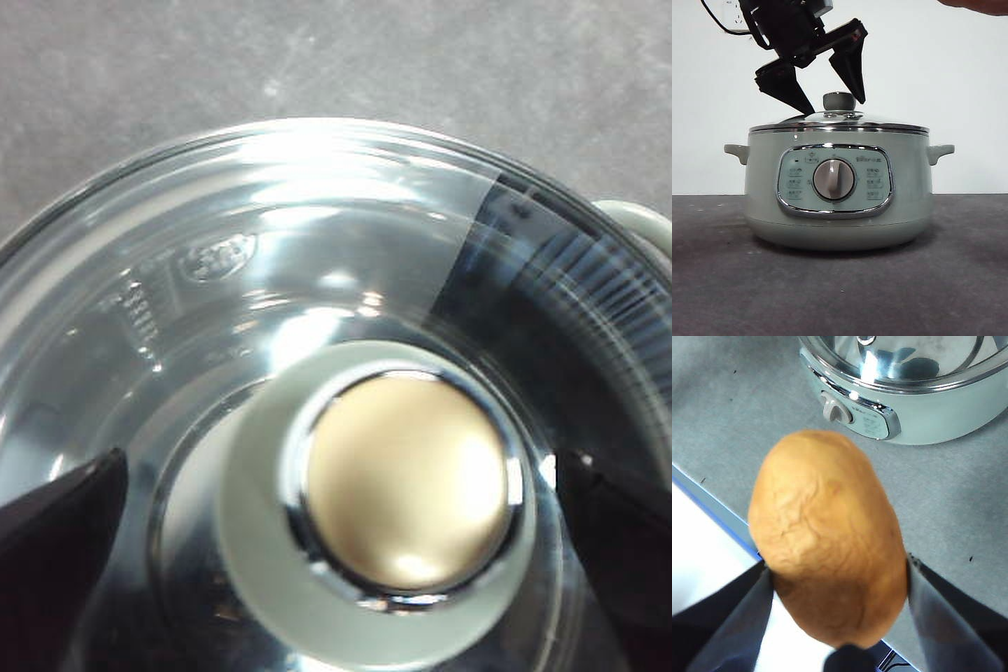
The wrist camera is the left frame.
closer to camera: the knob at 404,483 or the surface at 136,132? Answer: knob at 404,483
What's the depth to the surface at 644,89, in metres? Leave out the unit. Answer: 0.417
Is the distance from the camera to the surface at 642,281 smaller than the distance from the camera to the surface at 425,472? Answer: No.
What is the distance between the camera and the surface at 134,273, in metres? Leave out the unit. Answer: 0.191
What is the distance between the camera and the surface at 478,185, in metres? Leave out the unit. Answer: 0.206
